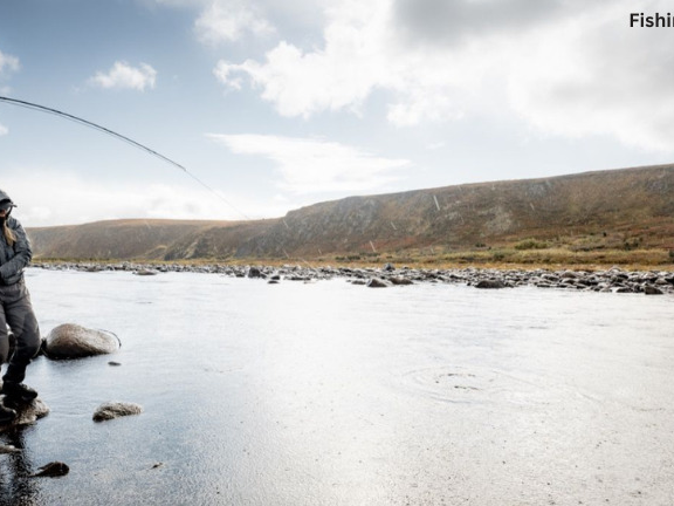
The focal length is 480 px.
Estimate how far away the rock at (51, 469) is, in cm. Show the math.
Endpoints: (35, 472), (69, 472)
Real size ≈ 26.2 cm
Size in pixels = 69 - 35 = 34 px
Depth = focal length · real size / size in pixels = 480 · 26.2 / 34 = 369.9 cm
